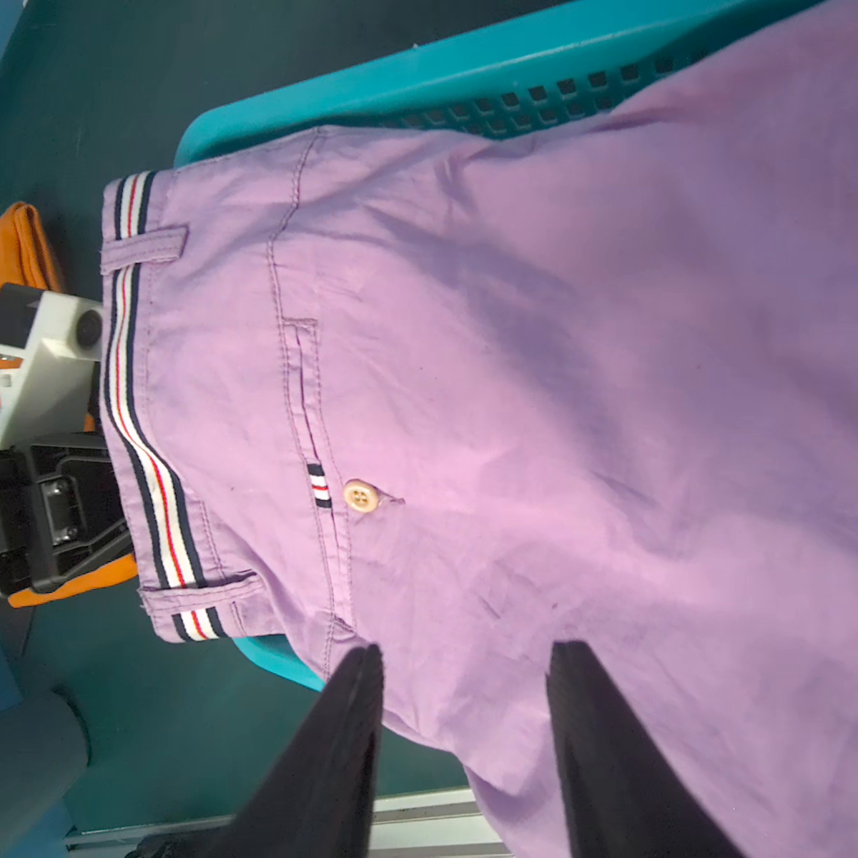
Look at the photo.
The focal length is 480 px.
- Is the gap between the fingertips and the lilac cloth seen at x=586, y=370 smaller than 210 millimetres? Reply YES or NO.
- YES.
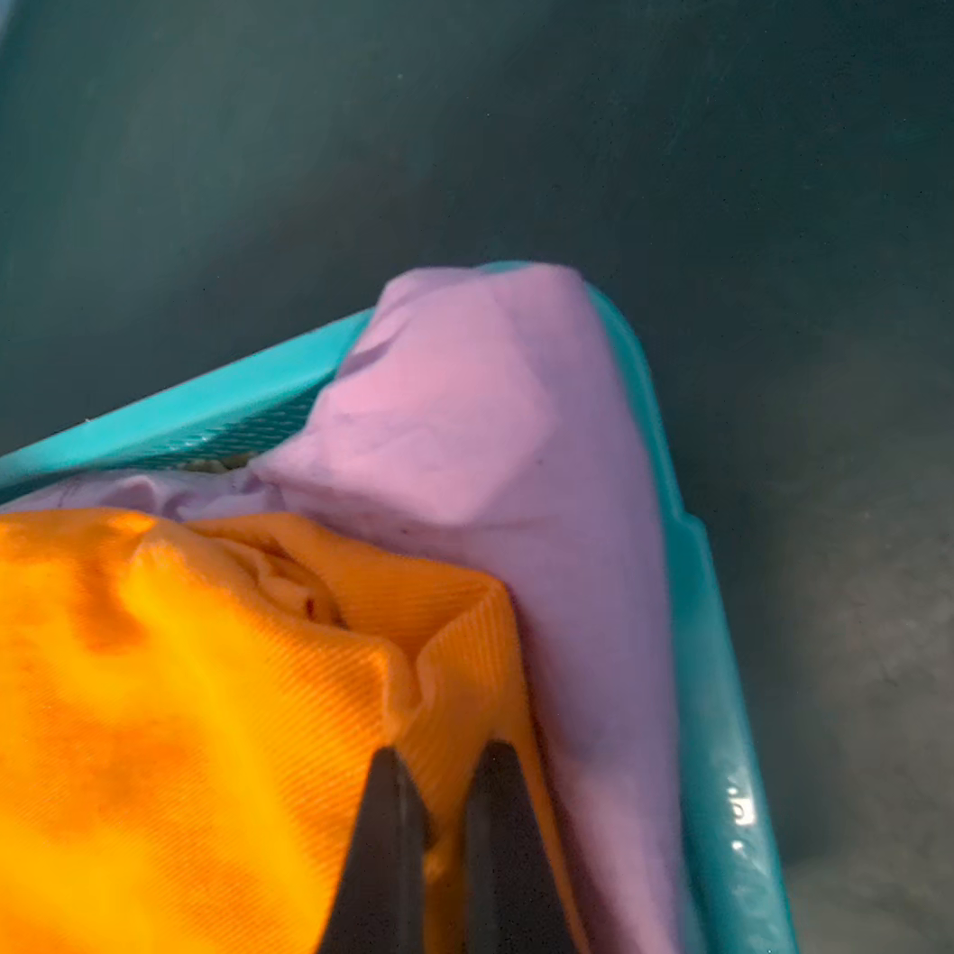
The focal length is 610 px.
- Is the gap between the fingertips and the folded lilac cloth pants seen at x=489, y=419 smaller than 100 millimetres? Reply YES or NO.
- YES.
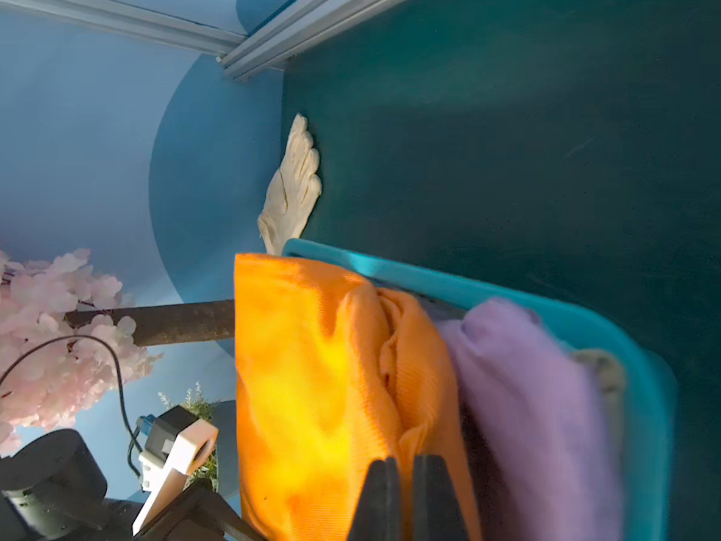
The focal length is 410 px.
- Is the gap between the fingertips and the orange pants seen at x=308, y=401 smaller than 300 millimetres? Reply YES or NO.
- YES.
